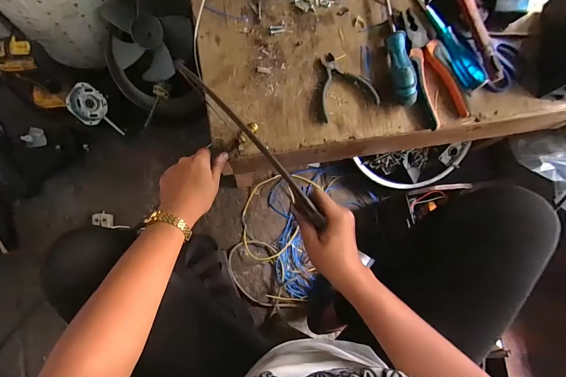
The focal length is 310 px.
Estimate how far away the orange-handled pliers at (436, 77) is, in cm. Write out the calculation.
Edge pixels: (402, 13), (442, 125)
Actual size across the view ≈ 18.3 cm
Apparent size = √((442 - 402)² + (125 - 13)²) = 119 px
Depth = focal length × actual size / apparent size = 310 × 18.3 / 119 = 47.7 cm
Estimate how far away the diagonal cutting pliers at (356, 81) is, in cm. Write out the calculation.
Edge pixels: (328, 52), (328, 122)
Actual size across the view ≈ 10.9 cm
Apparent size = 122 - 52 = 70 px
Depth = focal length × actual size / apparent size = 310 × 10.9 / 70 = 48.3 cm
